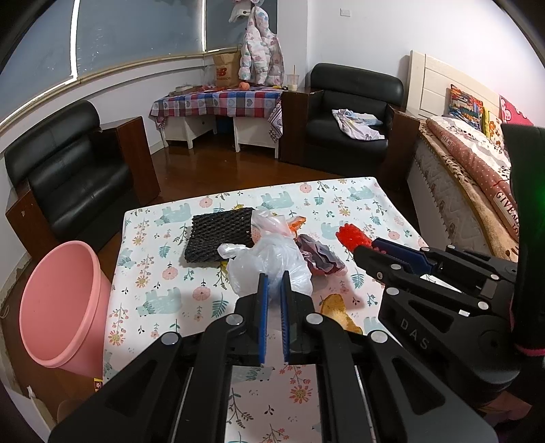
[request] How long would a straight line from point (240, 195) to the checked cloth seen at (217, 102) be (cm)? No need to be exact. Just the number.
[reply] 141
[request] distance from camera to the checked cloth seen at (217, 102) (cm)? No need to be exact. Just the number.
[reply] 139
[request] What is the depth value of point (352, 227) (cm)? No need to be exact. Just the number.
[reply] 18
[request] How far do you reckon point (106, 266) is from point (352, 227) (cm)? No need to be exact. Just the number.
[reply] 113
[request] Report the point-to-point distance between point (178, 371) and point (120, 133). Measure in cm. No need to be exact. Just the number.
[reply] 117
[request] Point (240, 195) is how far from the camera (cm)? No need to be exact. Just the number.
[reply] 37
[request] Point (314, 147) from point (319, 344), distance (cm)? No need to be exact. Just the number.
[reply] 141
